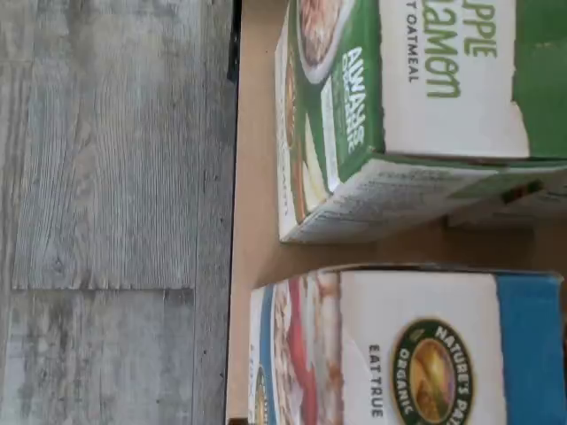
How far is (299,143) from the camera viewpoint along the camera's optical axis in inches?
9.57

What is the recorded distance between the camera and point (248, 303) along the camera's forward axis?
1.091 ft

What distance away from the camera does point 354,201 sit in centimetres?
19.8

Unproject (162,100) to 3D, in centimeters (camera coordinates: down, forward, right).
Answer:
(-9.8, 43.4, -10.4)

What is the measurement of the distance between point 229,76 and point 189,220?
0.12 meters

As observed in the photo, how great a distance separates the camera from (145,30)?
17.43 inches

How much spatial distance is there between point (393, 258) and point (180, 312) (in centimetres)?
16.8

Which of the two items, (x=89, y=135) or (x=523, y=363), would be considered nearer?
(x=523, y=363)

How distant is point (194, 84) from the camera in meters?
0.44

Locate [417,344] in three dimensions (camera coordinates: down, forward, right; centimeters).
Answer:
(3.1, 13.4, 3.2)

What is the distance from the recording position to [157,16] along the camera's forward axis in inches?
17.56

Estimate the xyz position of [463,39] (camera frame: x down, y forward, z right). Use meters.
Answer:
(-0.052, 0.152, 0.049)

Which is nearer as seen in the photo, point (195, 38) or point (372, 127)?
point (372, 127)

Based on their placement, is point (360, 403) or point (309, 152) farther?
point (309, 152)

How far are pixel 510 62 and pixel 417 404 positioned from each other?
0.321 ft

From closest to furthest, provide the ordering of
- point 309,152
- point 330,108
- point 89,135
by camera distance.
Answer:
1. point 330,108
2. point 309,152
3. point 89,135

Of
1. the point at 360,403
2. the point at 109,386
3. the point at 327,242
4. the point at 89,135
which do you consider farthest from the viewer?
the point at 89,135

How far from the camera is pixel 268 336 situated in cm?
23.0

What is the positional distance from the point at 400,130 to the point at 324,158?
0.05 meters

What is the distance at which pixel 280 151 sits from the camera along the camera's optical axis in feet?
1.04

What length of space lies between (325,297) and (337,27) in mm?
89

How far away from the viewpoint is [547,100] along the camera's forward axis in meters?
0.15

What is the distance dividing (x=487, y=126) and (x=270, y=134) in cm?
21.7
